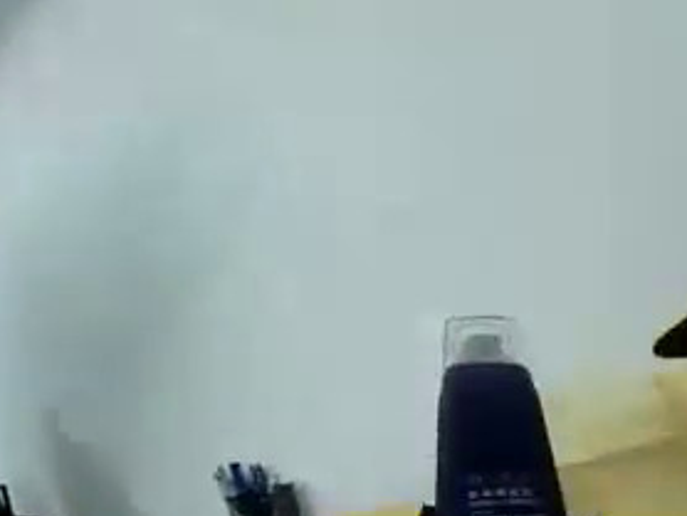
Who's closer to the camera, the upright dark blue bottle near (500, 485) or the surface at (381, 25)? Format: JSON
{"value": "upright dark blue bottle near (500, 485)"}
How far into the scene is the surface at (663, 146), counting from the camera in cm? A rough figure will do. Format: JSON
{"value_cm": 51}
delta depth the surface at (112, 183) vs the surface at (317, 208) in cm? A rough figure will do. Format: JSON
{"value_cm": 26}
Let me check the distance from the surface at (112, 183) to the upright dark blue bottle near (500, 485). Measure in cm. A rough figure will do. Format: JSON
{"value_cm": 105}
